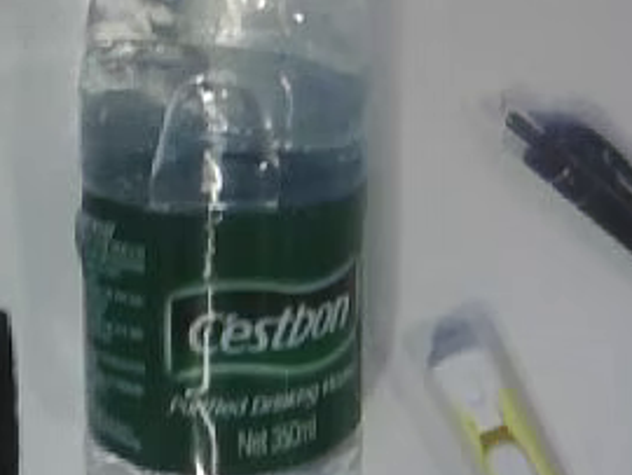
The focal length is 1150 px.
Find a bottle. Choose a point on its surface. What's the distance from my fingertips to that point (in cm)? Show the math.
Where the fingertips would meet: at (334, 390), depth ≈ 12.0 cm
Bottle: at (225, 62), depth ≈ 21.8 cm
Forward = object depth − fingertip depth = 21.8 − 12.0 = 9.8 cm
Right of the fingertips ≈ -1.9 cm
Down from the fingertips ≈ -3.7 cm
Distance = √(forward² + right² + down²) = √(9.8² + (-1.9)² + (-3.7)²) = 10.6 cm
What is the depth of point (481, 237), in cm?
27.4
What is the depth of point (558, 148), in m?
0.260
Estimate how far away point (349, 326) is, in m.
0.239
